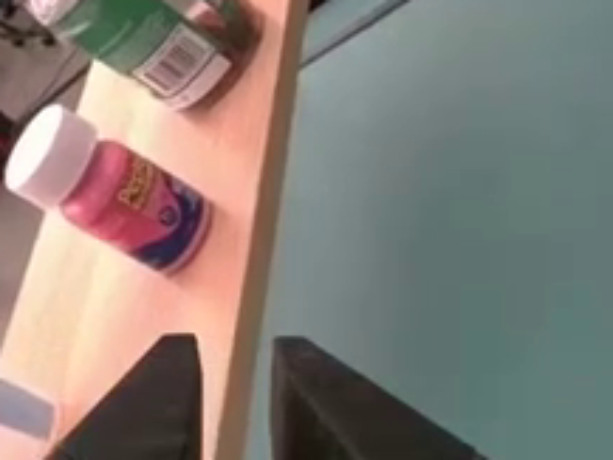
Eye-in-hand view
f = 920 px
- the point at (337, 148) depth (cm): 60.8
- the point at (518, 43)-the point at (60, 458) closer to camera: point at (60, 458)
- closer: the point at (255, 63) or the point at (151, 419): point at (151, 419)
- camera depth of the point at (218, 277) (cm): 35.5
